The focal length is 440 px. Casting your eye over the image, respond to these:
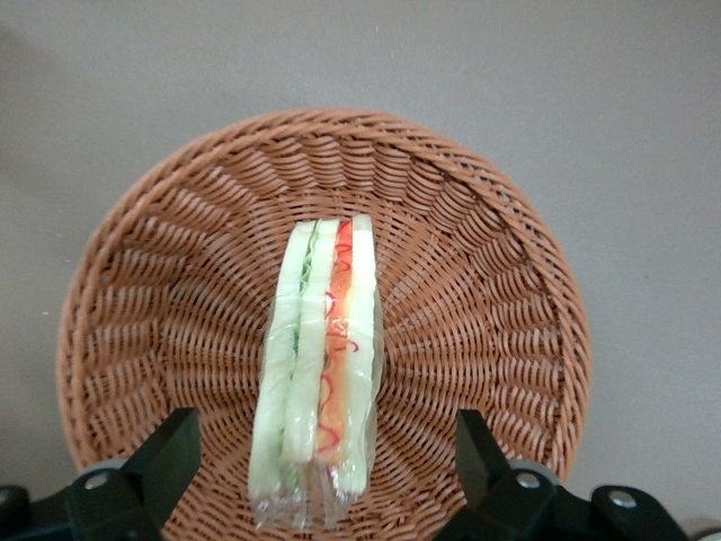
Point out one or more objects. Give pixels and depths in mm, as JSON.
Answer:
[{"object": "reddish-brown wicker basket", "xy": [496, 283], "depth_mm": 272}]

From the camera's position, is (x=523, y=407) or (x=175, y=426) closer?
(x=175, y=426)

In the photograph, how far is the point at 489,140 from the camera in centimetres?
28.9

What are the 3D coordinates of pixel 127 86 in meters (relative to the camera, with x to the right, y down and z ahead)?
(-0.152, -0.123, 0.280)

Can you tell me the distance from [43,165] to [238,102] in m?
0.13

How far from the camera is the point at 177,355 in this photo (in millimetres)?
280

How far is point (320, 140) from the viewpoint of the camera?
0.778ft

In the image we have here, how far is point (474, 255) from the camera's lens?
0.896ft

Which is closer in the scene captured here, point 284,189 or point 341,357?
point 341,357

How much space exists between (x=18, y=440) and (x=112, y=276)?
0.510 feet

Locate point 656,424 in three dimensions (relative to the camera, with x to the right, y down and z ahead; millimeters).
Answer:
(207, 105, 307)

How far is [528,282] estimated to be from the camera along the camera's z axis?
0.25 meters

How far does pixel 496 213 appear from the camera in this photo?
0.786 ft

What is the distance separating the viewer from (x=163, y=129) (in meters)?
0.28

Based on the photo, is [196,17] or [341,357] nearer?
[341,357]

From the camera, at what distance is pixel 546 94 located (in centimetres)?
28.8

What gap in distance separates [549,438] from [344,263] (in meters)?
0.16

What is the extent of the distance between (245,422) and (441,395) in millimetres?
129
